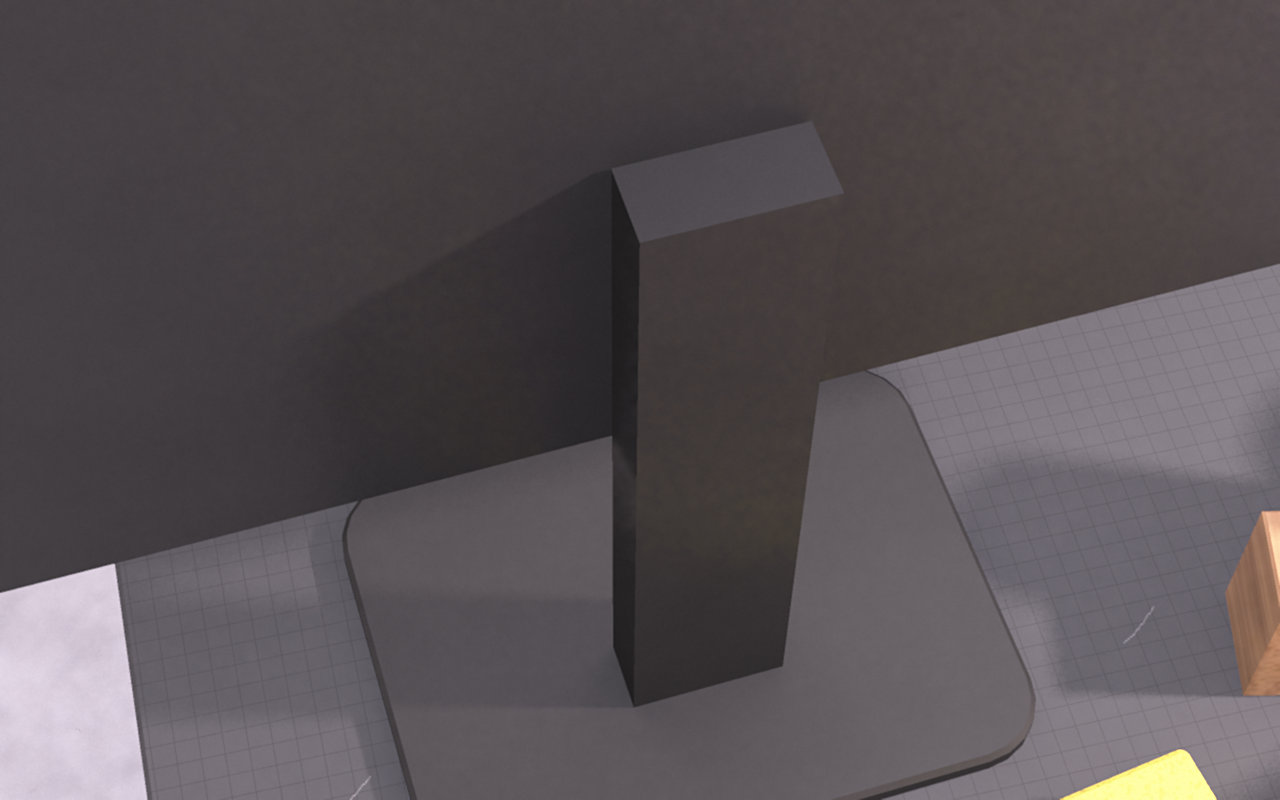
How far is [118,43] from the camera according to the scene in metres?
0.53

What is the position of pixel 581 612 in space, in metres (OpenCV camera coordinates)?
(-0.021, 0.076, 0.849)

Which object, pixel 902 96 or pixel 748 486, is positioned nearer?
pixel 902 96

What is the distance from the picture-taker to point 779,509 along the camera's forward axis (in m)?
0.74

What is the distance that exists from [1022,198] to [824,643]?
21.7 cm

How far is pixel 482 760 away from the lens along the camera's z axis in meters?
0.82

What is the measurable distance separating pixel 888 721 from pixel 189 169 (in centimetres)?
36.4

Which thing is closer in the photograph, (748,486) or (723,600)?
(748,486)

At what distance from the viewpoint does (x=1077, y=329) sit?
0.93 m

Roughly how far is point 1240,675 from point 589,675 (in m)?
0.23

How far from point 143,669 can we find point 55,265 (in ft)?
0.97

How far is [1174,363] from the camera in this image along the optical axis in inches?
36.27

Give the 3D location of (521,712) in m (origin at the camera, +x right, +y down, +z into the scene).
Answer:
(-0.041, 0.109, 0.827)

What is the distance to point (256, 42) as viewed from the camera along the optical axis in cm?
53.9

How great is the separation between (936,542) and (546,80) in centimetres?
33.9

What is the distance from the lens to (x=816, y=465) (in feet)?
2.90

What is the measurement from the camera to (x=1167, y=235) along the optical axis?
72.9 centimetres

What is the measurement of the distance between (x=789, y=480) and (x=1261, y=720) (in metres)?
0.22

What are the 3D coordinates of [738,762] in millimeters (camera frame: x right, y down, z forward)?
(34, 125, 818)

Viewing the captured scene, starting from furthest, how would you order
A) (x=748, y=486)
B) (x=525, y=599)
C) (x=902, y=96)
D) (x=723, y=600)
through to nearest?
(x=525, y=599), (x=723, y=600), (x=748, y=486), (x=902, y=96)

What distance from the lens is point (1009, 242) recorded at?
70.5cm

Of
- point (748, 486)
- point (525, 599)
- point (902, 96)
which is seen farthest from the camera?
point (525, 599)
